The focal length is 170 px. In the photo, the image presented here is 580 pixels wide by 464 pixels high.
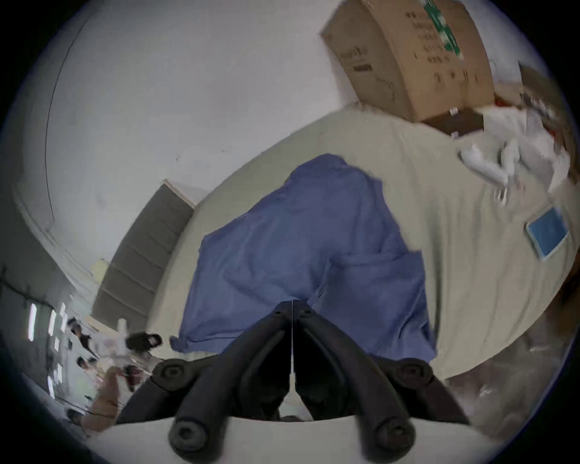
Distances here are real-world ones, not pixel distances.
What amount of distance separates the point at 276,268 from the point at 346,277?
0.160 meters

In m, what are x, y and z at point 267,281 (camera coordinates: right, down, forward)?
(-0.048, 0.106, 0.358)

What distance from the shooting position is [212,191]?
1.246 m

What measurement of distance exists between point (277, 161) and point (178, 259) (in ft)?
2.504

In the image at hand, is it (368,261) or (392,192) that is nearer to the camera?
(368,261)

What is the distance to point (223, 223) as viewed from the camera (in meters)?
0.693

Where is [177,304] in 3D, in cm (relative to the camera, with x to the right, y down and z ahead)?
(-44.9, 28.8, 55.3)

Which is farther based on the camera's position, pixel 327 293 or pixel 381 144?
pixel 381 144

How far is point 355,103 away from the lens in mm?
779

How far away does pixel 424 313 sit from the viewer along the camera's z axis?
164mm

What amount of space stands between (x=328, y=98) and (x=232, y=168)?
809mm

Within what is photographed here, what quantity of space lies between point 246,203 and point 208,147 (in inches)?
27.66

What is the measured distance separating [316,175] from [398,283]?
0.367 m

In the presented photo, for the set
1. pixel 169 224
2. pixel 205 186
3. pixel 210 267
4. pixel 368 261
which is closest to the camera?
pixel 368 261

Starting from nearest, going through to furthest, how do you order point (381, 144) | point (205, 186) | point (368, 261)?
point (368, 261) < point (381, 144) < point (205, 186)

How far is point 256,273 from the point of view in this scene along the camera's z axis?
39.1 centimetres

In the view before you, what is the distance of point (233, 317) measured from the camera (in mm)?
348

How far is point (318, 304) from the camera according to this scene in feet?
0.847

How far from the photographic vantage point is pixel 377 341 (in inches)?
7.13

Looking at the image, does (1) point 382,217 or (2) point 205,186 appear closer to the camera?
(1) point 382,217

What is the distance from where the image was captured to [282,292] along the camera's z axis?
0.321 metres

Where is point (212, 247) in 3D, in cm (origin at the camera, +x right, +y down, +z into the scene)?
(-29.0, 5.7, 59.9)

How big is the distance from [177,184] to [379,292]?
1.541 meters
